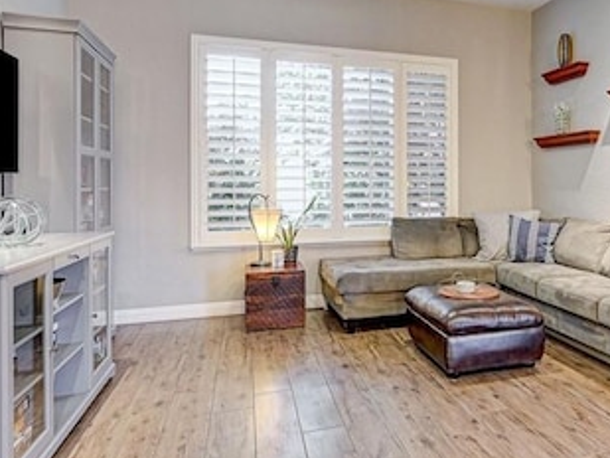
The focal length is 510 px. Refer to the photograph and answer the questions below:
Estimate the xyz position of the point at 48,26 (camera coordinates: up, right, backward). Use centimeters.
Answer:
(127, -151, -351)

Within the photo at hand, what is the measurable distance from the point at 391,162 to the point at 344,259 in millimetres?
1123

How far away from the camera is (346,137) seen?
5.18m

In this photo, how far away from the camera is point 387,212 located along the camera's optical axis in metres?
5.32

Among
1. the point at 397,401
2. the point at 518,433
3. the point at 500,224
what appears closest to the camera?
the point at 518,433

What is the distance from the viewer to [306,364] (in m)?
3.79

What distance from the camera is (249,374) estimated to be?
3.69 meters

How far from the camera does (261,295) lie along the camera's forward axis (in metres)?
4.64

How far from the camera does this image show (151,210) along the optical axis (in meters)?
5.08

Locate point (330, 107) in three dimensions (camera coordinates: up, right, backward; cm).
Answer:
(123, 29, -514)

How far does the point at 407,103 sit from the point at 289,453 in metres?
3.74

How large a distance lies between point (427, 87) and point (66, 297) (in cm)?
379

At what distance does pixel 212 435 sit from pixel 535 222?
343cm

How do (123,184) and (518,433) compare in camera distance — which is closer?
(518,433)

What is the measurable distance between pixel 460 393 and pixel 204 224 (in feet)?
9.68

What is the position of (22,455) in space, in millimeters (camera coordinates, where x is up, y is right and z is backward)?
(-899, -1087, -2534)

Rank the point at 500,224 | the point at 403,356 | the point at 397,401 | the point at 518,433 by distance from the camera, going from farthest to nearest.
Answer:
the point at 500,224, the point at 403,356, the point at 397,401, the point at 518,433

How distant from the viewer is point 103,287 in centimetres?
370

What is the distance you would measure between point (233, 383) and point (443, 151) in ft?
10.5

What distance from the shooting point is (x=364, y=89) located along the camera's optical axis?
5.16 meters

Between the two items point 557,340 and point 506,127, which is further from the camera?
point 506,127

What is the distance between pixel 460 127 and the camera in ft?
17.7
